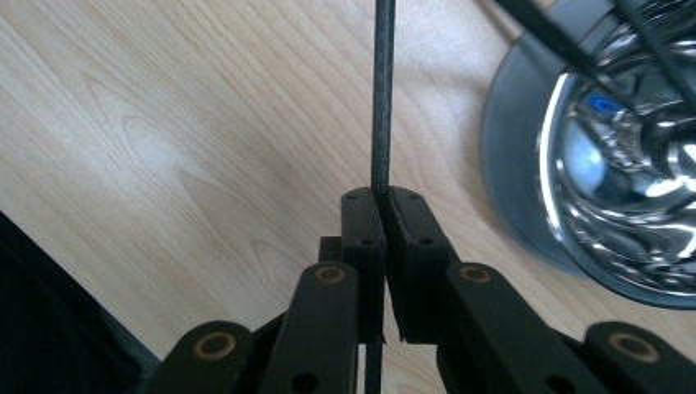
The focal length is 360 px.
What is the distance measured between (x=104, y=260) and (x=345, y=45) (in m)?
0.189

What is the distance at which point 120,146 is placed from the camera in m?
0.199

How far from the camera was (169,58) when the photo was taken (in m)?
0.188

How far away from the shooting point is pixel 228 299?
8.43 inches

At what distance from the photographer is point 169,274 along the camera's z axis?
0.699 feet

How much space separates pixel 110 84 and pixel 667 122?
280 millimetres

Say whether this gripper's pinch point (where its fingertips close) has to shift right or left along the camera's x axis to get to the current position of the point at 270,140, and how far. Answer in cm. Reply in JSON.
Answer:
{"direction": "left", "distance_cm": 5.1}

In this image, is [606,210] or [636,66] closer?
[636,66]

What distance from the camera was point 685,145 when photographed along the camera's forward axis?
165mm

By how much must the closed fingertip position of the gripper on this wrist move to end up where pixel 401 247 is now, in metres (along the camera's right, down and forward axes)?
(0.004, 0.005, -0.030)

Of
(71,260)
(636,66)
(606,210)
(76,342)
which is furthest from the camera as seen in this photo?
(76,342)

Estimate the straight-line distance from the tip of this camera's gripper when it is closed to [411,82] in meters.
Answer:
0.100

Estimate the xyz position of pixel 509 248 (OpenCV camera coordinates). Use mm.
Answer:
(91, 29, 199)

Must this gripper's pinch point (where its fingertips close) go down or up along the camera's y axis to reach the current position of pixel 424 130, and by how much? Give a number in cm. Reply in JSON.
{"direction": "up", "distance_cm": 4.1}

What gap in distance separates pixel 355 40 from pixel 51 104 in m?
0.171

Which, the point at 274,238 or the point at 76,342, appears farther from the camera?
the point at 76,342

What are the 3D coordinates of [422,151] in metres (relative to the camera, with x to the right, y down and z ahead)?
(0.040, -0.024, 0.191)

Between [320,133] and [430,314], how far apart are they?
0.132 m

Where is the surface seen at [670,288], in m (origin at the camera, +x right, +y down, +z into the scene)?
(0.137, 0.039, 0.151)

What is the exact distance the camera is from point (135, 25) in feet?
0.609

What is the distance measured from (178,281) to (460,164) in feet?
0.582

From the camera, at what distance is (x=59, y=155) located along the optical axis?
202mm

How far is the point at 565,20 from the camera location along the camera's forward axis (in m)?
0.171

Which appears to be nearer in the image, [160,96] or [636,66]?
[636,66]

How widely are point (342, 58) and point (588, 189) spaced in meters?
0.145

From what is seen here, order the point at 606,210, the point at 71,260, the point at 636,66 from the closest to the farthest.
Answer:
1. the point at 636,66
2. the point at 606,210
3. the point at 71,260

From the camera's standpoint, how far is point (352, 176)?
196 mm
